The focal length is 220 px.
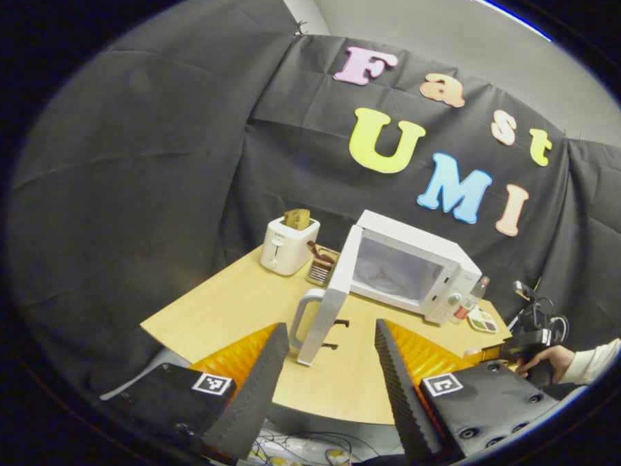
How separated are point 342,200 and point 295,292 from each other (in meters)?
0.580

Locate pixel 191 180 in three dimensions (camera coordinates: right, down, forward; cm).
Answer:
(-48.7, -24.0, 77.5)

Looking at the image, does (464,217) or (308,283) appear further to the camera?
(464,217)

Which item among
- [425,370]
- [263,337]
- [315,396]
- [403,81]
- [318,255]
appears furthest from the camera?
[403,81]

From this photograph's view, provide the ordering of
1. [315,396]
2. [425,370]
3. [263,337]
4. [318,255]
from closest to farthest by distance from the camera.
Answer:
[425,370], [263,337], [315,396], [318,255]

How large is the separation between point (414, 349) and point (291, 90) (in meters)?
1.225

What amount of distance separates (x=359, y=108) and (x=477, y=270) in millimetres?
946

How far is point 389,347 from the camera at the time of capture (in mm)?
100

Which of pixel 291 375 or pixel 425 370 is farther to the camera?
pixel 291 375

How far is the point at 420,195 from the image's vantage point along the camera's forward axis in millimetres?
964

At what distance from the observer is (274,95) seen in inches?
36.08

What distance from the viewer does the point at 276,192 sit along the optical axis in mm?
1075

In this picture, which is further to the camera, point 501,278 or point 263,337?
point 501,278

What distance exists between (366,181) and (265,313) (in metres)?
0.794

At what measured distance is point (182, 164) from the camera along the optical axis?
27.51 inches

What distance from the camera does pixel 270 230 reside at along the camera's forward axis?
2.285ft

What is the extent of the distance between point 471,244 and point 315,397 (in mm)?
1138

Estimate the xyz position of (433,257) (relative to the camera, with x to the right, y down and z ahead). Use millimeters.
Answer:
(365, 84, 577)

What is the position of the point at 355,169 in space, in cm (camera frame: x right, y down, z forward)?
(20.9, -34.1, 98.3)

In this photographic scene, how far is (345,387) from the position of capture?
350mm

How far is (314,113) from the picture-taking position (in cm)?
93.0

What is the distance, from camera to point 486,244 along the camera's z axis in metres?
0.933

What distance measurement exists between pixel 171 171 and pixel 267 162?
49.8cm
